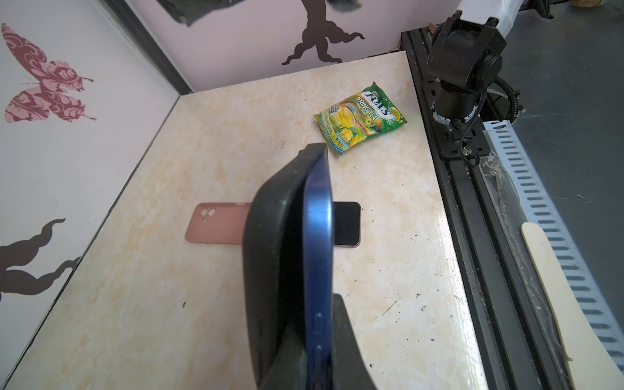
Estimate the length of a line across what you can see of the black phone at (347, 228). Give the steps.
True size ≈ 6.9 cm
Edge pixels: (347, 201), (347, 246)
Size in pixels = 246 - 201 = 45 px
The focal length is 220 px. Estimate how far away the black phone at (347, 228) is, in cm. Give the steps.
Depth = focal length · true size / size in pixels = 220 · 6.9 / 45 = 33.7 cm
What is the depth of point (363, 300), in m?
0.292
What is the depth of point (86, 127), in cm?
52.4
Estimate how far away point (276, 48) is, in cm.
64.9
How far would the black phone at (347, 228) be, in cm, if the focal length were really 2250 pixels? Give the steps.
Depth = focal length · true size / size in pixels = 2250 · 6.9 / 45 = 345.0 cm
